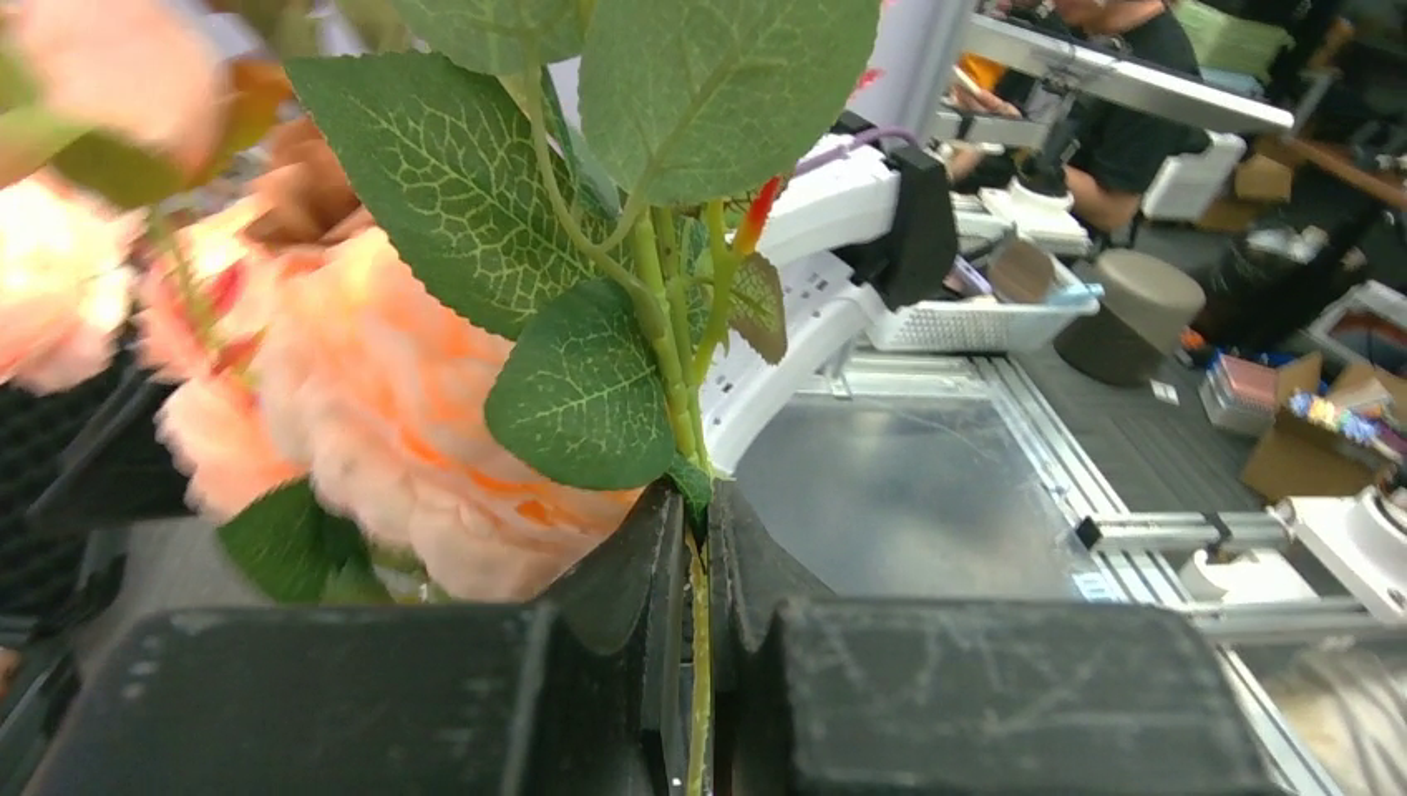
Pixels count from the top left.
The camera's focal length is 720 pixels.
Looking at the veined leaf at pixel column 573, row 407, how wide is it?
3.0 centimetres
